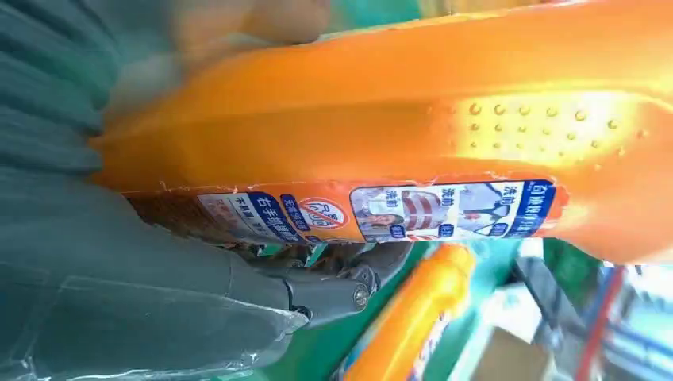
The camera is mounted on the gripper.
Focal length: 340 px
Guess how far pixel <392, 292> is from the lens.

Estimated at 41.0 centimetres.

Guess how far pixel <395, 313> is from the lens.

Estimated at 37.9 centimetres.

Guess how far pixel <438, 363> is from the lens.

Estimated at 58.8 centimetres.

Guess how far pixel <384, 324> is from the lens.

Estimated at 37.5 centimetres.

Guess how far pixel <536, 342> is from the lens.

Estimated at 77.5 centimetres.

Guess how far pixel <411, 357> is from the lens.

Estimated at 35.0 centimetres.

